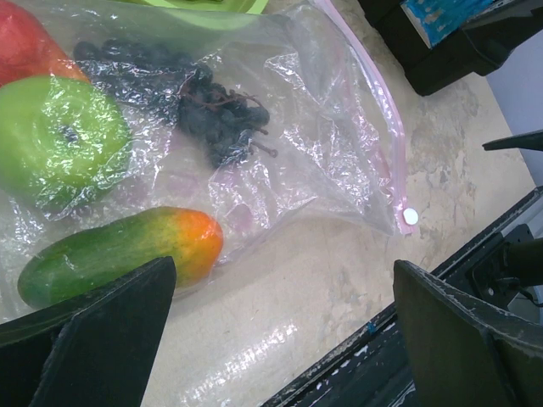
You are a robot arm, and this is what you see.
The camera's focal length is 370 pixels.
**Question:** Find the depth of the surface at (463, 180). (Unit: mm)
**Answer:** 523 millimetres

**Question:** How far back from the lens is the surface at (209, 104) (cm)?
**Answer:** 30.9 centimetres

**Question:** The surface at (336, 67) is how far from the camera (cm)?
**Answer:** 30.0 centimetres

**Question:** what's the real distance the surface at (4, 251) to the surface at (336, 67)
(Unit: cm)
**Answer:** 26.8 centimetres

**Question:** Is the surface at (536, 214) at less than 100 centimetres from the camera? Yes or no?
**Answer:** yes

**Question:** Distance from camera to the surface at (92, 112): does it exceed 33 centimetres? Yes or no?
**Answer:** no

